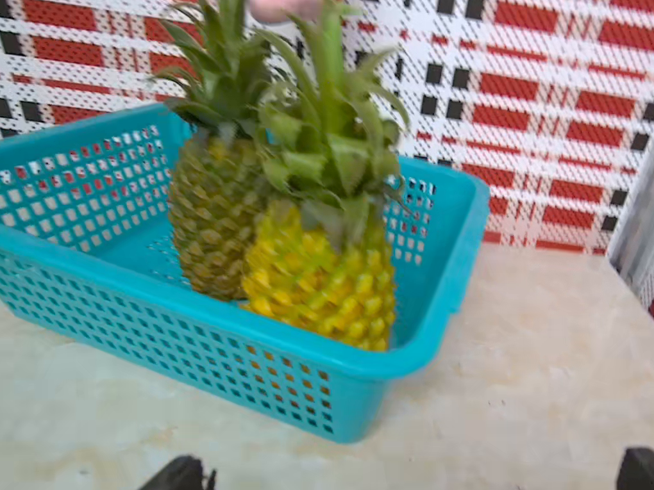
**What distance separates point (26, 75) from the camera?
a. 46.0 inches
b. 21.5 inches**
b

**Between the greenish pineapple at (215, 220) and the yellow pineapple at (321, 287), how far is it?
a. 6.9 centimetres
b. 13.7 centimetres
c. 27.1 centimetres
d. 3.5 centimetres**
b

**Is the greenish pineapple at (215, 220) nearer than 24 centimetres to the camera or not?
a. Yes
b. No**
b

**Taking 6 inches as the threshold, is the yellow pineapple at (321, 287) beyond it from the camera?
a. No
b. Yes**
b

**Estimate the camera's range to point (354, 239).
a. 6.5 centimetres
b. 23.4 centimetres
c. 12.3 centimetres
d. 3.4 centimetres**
b

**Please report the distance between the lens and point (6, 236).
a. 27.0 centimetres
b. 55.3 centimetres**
a

